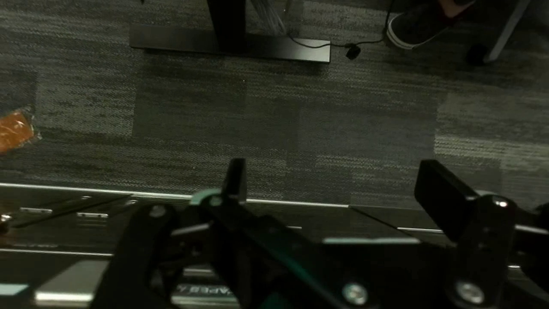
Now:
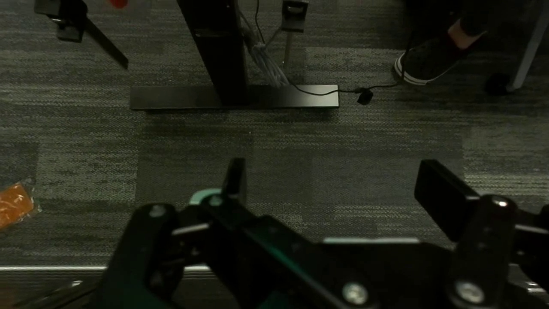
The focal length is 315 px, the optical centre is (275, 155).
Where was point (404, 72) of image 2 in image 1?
[393, 35]
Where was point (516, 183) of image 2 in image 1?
[478, 147]
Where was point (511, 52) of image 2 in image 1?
[494, 25]
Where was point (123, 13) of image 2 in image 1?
out of view
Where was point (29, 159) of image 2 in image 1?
[28, 88]
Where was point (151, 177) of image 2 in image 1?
[147, 115]
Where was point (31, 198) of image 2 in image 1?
[31, 126]
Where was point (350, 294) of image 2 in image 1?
on the gripper
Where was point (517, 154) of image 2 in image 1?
[483, 121]
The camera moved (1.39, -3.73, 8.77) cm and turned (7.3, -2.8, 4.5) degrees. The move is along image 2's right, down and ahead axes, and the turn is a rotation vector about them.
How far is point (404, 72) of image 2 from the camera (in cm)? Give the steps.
In image 1: (393, 35)
Lens distortion: small
Corrected for the turn = (393, 35) rotated by (-7.3, 2.8, -4.5) degrees = (398, 68)
Parallax in x = 398 - 404 = -6 px, too small to triangulate
Depth: about 106.5 cm
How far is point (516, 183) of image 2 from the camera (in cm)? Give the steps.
In image 1: (478, 147)
Lens distortion: small
Corrected for the turn = (478, 147) rotated by (-7.3, 2.8, -4.5) degrees = (501, 170)
Parallax in x = 501 - 516 = -15 px
Pixels from centre = 501 - 275 = 226 px
Depth = (focal length * move right - pixels from centre * move ahead) / parallax = (315 * 1.39 - 226 * 8.77) / (-15) = (437.85 - 1982.02) / (-15) = -1544.17 / (-15) = 102.9 cm
